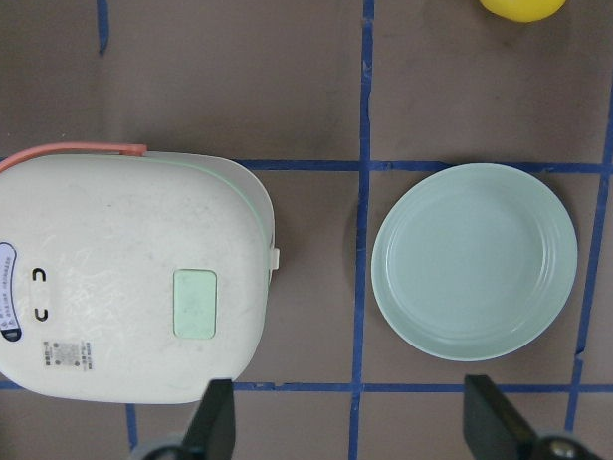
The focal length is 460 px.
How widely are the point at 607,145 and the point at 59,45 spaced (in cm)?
53.2

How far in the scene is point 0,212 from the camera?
0.894 ft

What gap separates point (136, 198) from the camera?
10.71 inches

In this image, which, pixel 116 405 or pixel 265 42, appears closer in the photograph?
pixel 265 42

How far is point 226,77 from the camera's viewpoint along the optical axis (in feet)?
1.421

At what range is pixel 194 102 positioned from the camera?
1.438ft

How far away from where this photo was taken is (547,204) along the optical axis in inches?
17.17

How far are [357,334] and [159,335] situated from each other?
25.1cm

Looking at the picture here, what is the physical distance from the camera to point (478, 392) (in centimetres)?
13.7

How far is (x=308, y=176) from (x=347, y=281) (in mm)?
115

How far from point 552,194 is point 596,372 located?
0.214 meters

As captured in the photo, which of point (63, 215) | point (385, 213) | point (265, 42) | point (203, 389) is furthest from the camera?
point (385, 213)

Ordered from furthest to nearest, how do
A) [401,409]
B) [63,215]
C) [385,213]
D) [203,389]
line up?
[401,409], [385,213], [203,389], [63,215]

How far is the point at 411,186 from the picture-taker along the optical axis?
45.3 cm

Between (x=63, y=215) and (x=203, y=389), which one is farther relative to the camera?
(x=203, y=389)

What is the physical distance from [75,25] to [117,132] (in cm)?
10.3

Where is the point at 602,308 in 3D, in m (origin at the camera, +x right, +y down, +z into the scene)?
(0.311, 0.082, 0.476)

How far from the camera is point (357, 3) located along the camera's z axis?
1.370 feet

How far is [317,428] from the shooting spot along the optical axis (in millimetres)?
511

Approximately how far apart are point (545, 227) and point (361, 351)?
0.225 meters

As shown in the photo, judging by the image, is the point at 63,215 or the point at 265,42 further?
the point at 265,42

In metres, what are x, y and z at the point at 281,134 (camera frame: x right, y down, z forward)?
(-0.024, -0.092, 0.444)

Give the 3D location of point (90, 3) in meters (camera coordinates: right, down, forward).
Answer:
(-0.198, -0.208, 0.421)
